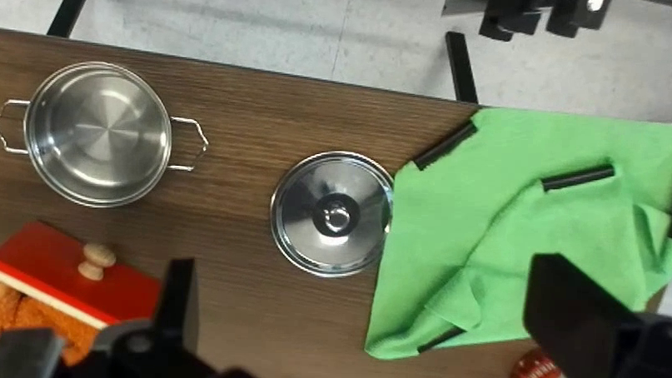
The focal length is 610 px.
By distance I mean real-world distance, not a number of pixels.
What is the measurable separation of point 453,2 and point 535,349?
0.274 metres

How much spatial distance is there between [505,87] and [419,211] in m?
0.734

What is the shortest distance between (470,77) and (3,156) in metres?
0.747

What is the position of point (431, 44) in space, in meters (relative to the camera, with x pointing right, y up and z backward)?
(0.160, 0.246, -1.083)

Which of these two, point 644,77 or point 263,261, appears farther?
point 644,77

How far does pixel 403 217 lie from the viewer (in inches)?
17.98

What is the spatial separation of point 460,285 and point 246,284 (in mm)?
160

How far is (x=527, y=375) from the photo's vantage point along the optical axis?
0.472 metres

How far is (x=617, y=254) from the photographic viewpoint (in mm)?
445

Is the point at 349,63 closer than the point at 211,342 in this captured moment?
No

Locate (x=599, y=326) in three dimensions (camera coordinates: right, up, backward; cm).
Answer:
(5.6, -3.0, -13.8)

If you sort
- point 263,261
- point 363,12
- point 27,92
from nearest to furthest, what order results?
point 27,92, point 263,261, point 363,12

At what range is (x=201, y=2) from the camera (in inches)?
40.28

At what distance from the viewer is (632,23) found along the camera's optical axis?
112.3 cm

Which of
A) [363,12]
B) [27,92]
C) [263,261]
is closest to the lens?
[27,92]

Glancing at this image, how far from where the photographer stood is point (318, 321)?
485mm

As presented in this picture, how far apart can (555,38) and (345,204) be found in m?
0.795

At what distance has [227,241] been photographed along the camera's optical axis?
46.2cm

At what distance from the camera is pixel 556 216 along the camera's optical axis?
0.442 metres

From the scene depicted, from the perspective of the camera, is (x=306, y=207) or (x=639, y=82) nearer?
(x=306, y=207)

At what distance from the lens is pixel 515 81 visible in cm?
112.3

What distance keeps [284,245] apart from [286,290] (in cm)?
3.9

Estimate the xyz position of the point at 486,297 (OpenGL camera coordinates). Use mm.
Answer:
(110, -81, -467)
